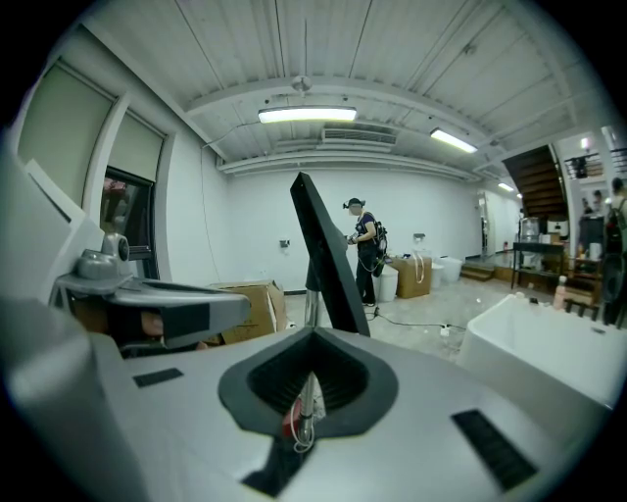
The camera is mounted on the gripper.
What's the depth to point (350, 186)? Measure in metres. Reply in plain English. Point (350, 186) sits about 2.71 metres away.
What's the depth to point (417, 197)? Measure in metres. Reply in plain English. Point (417, 197) sits about 2.76 metres away.
What's the depth to point (395, 147)? Measure in metres. Reply in plain English. Point (395, 147) sits about 2.32 metres away.
What's the depth to point (288, 258)? Measure in metres. Reply in plain English. Point (288, 258) sits about 2.72 metres away.
What's the depth to point (222, 228)? Measure in metres. Reply in plain English. Point (222, 228) sits about 2.40 metres away.
What's the depth to point (426, 254)? Measure in metres. Reply in plain English. Point (426, 254) sits about 2.27 metres away.
How far away from the viewer does point (427, 333) sit? Measure in metres. Reply in plain English. I'd say 1.21 metres.
